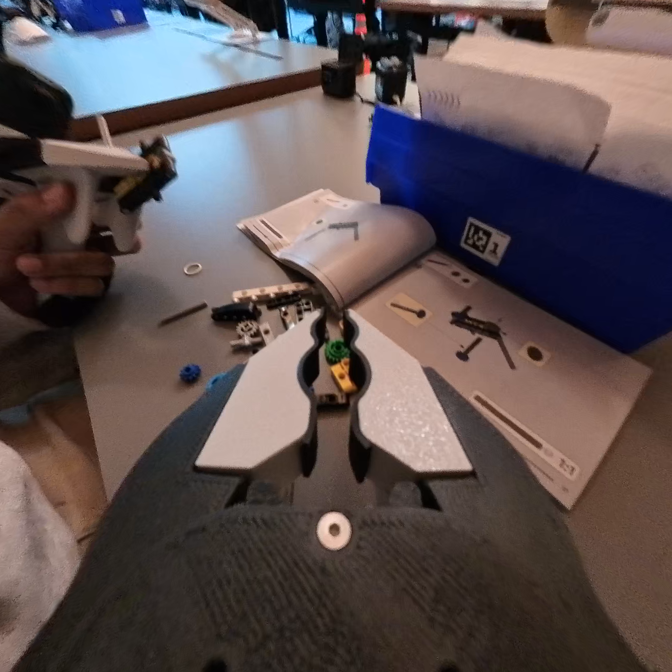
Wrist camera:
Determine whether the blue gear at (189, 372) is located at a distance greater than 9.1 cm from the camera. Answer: Yes
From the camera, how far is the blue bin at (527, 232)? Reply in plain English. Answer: In this image, the depth of the blue bin at (527, 232) is roughly 21.1 cm.
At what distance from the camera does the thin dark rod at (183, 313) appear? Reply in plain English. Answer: The camera sees the thin dark rod at (183, 313) at a depth of 24.5 cm.
